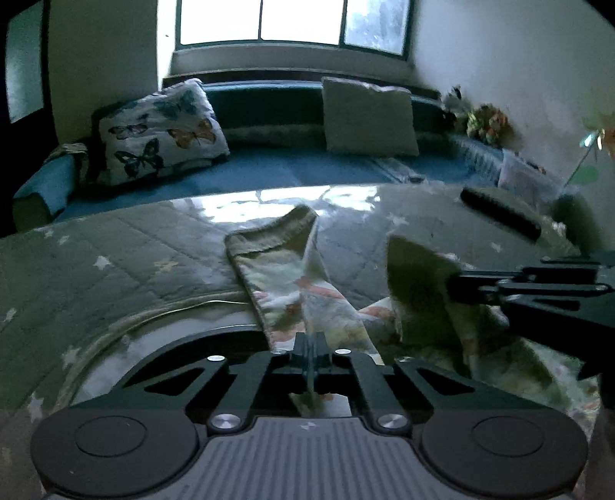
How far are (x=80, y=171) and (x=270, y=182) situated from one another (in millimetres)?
999

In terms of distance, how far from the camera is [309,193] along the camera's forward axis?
0.387 meters

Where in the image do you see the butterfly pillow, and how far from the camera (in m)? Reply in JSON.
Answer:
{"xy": [161, 130], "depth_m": 1.111}

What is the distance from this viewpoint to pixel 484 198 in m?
0.416

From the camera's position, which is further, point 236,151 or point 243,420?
point 236,151

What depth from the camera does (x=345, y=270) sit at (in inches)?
10.75

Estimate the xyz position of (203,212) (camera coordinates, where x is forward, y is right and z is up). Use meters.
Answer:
(0.333, -0.134, 0.072)

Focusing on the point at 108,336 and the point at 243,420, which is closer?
the point at 243,420

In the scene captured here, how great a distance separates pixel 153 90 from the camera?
4.119ft

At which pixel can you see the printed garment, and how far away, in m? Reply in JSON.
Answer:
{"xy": [291, 284], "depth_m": 0.240}

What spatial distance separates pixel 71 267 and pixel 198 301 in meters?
0.179

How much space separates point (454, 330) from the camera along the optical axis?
18.4 cm

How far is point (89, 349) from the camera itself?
0.176 metres

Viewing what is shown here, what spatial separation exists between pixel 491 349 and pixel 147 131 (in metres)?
1.476

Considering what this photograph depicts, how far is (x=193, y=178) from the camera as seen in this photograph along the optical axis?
1138mm

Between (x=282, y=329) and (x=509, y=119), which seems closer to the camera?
(x=282, y=329)

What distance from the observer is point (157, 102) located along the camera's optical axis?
1100 mm

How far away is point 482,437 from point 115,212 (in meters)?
0.436

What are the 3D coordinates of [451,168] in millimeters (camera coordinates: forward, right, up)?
(1495, 846, 613)
